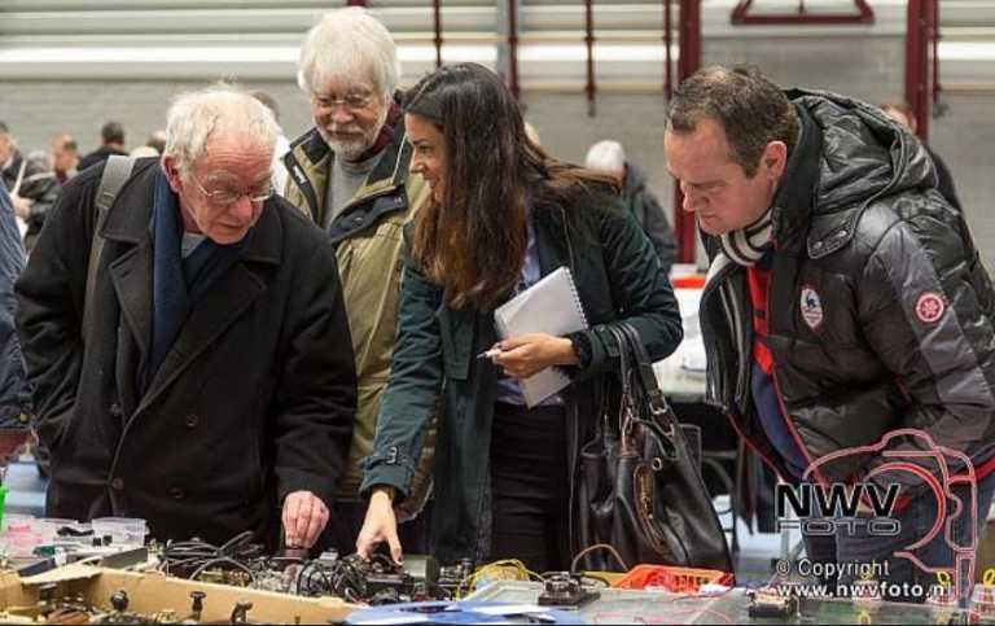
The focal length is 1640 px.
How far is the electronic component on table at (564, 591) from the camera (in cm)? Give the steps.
Edges: (539, 595), (598, 595)
Actual size ~ 8.3 cm
Size in pixels = 598 - 539 = 59 px
Depth = focal length * actual size / size in pixels = 1640 * 8.3 / 59 = 230.7 cm
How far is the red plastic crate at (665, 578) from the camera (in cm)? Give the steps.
Edges: (621, 575), (733, 583)
Actual size ~ 17.3 cm
Size in pixels = sqrt((733 - 621)**2 + (583 - 575)**2) = 112 px
Depth = focal length * actual size / size in pixels = 1640 * 17.3 / 112 = 253.3 cm
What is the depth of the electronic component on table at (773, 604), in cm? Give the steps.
Edges: (747, 605), (799, 604)
Actual size ~ 6.9 cm
Size in pixels = sqrt((799 - 747)**2 + (605 - 604)**2) = 52 px
Depth = focal length * actual size / size in pixels = 1640 * 6.9 / 52 = 217.6 cm
